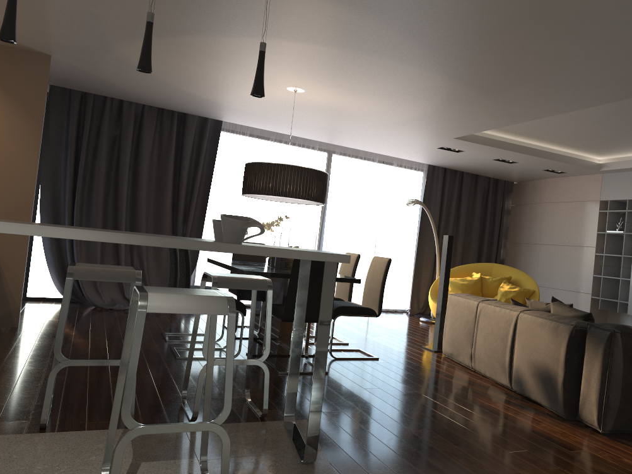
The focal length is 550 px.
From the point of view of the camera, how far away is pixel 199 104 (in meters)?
6.63

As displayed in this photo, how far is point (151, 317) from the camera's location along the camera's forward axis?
6.52 meters

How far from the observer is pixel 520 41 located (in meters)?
3.52

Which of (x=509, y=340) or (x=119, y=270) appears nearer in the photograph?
(x=119, y=270)

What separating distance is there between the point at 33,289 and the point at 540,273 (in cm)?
728

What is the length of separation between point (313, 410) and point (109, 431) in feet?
2.81

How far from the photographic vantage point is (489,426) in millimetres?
3416

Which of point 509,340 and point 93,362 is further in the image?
point 509,340

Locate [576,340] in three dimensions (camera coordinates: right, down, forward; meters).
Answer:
(1.78, 0.71, 3.65)

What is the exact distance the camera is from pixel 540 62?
12.5ft

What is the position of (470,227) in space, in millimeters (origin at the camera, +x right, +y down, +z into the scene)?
(2736, -173, 9593)

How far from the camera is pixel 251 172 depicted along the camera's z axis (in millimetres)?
5179

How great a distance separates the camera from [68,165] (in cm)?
692

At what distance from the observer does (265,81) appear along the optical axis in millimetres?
5297

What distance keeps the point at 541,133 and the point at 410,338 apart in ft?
9.95

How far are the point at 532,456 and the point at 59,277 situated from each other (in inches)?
232

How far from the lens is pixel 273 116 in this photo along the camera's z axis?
6772mm

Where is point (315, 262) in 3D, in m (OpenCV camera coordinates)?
(0.00, 0.20, 4.39)

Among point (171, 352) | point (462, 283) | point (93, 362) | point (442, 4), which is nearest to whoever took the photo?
point (93, 362)

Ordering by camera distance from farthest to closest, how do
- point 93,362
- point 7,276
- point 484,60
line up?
point 7,276
point 484,60
point 93,362

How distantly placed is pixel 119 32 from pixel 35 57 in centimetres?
134

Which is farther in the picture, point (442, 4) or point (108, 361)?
point (442, 4)

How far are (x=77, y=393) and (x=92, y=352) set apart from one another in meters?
1.13
